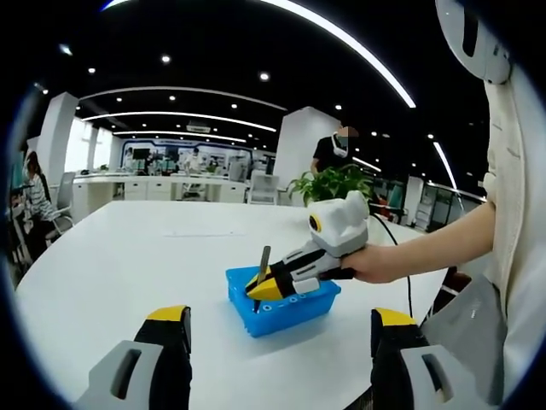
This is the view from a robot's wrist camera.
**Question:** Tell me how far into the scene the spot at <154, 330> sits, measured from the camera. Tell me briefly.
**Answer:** 6.0 cm from the camera.

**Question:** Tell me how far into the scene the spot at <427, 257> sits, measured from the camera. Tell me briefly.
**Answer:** 18.3 cm from the camera.

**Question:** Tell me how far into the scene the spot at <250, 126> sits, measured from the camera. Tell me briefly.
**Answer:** 478.1 cm from the camera.

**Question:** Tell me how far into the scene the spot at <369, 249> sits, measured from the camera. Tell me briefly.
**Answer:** 22.4 cm from the camera.

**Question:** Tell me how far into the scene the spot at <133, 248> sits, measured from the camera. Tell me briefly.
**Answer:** 35.3 cm from the camera.

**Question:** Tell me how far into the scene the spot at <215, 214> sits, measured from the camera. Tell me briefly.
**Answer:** 82.0 cm from the camera.

